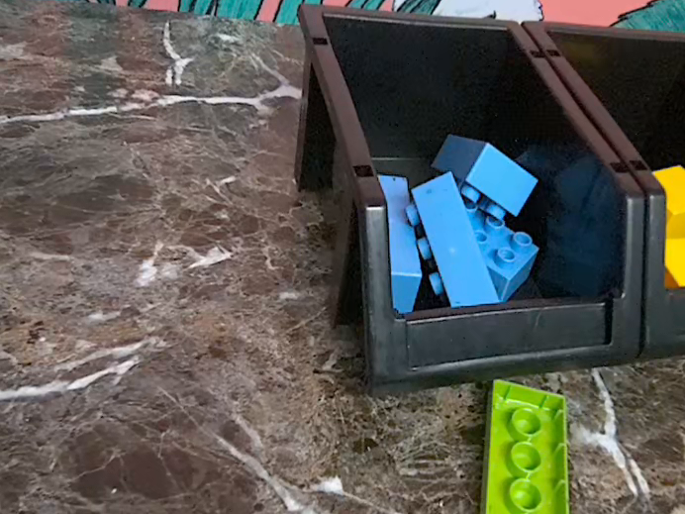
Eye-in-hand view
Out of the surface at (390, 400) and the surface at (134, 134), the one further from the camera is the surface at (134, 134).
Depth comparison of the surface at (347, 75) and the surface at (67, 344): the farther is the surface at (347, 75).
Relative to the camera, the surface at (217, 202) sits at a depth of three hundred fifty-three millimetres.
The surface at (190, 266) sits three hundred nineteen millimetres from the camera.
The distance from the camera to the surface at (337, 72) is two hundred ninety-eight millimetres.
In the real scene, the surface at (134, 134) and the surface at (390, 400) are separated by two hundred six millimetres, point to point.
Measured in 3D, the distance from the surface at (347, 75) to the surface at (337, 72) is sixty-two millimetres.
